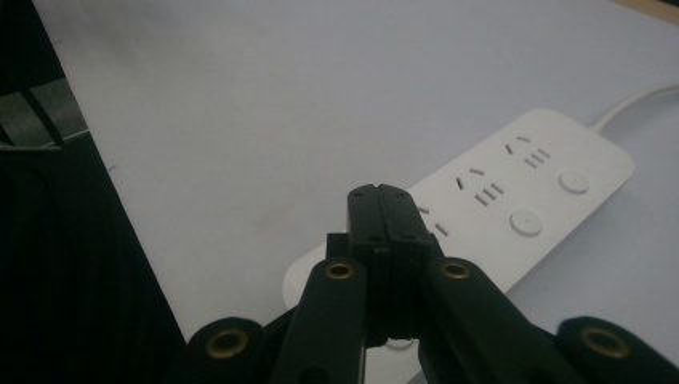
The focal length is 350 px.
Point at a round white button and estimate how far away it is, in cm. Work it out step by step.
Position in the image: (524, 220)
Edge pixels: (514, 212), (537, 234)
Size in the image = sqrt((537 - 514)**2 + (234 - 212)**2) = 32 px
Actual size ~ 1.4 cm
Depth = focal length * actual size / size in the image = 350 * 1.4 / 32 = 15.3 cm
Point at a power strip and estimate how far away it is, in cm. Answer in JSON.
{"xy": [505, 200], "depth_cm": 17.7}
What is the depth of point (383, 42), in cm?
32.7
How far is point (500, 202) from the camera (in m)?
0.177
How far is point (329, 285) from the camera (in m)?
0.067
